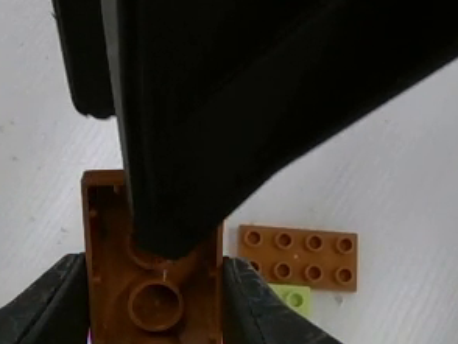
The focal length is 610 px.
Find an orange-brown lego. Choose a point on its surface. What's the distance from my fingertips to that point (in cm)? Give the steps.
Where the fingertips would meet: pixel (153, 270), depth ≈ 14.9 cm
Orange-brown lego: pixel (285, 256), depth ≈ 32.0 cm
Forward = object depth − fingertip depth = 32.0 − 14.9 = 17.1 cm
Right of the fingertips ≈ 6.3 cm
Down from the fingertips ≈ 1.1 cm
Total distance = √(forward² + right² + down²) = √(17.1² + 6.3² + 1.1²) = 18.3 cm
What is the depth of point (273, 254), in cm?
32.0
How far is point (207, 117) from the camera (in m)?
0.11
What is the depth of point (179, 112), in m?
0.10
